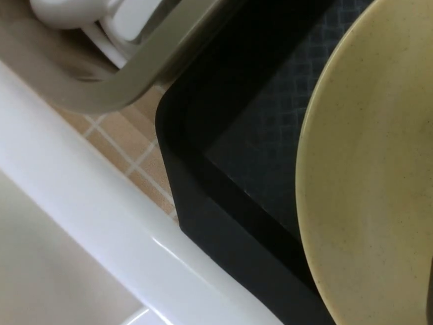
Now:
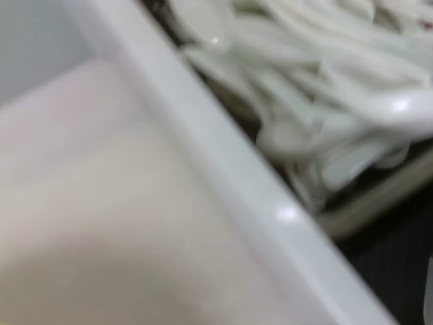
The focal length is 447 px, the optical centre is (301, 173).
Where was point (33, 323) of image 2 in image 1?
out of view
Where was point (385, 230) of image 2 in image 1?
[248, 92]
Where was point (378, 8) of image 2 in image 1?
out of view
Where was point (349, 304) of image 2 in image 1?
[66, 184]
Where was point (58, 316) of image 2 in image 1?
out of view
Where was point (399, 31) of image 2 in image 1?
out of view
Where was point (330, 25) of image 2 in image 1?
out of view
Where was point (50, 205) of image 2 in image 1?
out of view
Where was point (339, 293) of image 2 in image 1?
[51, 173]
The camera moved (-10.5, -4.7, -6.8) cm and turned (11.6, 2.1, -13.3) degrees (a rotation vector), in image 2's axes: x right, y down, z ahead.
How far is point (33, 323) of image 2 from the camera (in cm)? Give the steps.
In image 1: out of view, so can't triangulate
Depth by eye ≈ 34.0 cm
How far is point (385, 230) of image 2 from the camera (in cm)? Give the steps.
In image 1: (248, 92)
Lens distortion: small
With the camera's turn undone = (248, 92) rotated by (-11.6, -2.1, 13.3) degrees = (242, 171)
Parallax in x = 242 - 385 = -143 px
Pixels from centre = 242 - 301 = -59 px
Depth = (focal length · move right - pixels from centre · move ahead) / parallax = (447 · (-10.5) - (-59) · (-6.8)) / (-143) = (-4693.5 - 401.2) / (-143) = -5094.7 / (-143) = 35.6 cm
